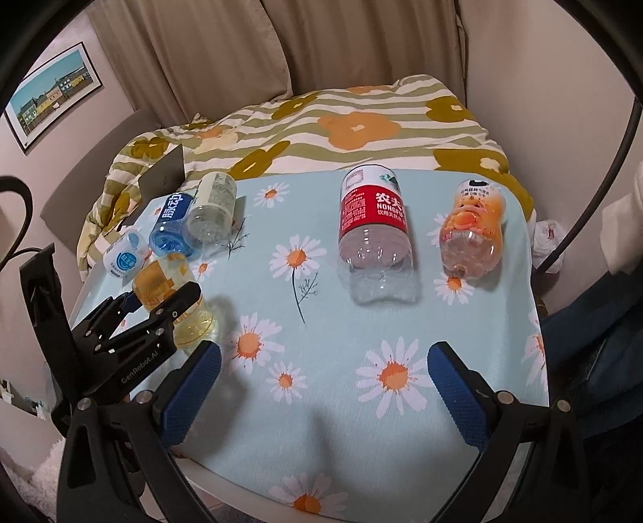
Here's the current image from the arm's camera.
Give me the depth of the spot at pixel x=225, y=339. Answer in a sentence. The spot at pixel x=225, y=339 has a depth from the camera of 229 mm.
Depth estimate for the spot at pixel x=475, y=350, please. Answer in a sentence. The spot at pixel x=475, y=350 appears at a camera distance of 169 mm.
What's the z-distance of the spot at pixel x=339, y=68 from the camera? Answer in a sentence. In this image, the depth of the spot at pixel x=339, y=68 is roughly 1039 mm.
